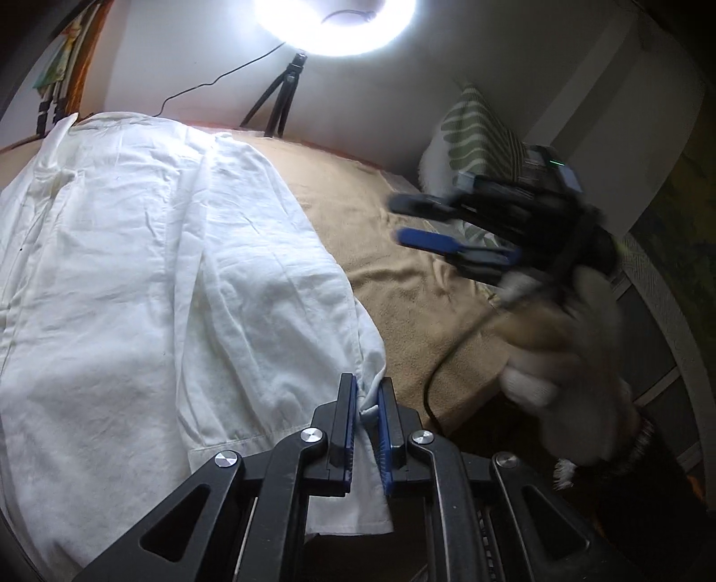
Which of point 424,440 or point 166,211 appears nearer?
point 424,440

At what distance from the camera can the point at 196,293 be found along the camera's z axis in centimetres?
15.7

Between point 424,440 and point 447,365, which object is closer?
point 424,440

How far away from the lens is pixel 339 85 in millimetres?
472

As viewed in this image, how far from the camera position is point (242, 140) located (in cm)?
39.1

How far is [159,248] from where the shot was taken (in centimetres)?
18.1

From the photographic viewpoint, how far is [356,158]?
2.216 feet

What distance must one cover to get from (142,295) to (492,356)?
0.390 m

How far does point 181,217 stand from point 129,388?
6.37 inches

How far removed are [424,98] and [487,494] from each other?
32.39 inches

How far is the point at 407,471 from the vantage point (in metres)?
0.070

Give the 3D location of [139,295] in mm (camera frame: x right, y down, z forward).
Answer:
(-165, -8, 157)

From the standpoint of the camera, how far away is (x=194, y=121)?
39.0cm

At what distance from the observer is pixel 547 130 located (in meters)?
0.748

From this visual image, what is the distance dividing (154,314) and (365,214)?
1.014 ft

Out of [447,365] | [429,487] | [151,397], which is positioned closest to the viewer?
[429,487]

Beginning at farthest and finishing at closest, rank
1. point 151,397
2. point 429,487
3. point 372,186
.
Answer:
1. point 372,186
2. point 151,397
3. point 429,487

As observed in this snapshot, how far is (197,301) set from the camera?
6.05 inches

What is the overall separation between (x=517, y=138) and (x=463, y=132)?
344 millimetres

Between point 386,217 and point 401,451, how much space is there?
0.388 m

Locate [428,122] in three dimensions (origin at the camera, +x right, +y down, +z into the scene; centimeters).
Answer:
(19.7, -53.6, 65.8)

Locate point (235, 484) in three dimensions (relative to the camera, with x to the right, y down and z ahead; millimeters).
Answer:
(-34, 48, 57)
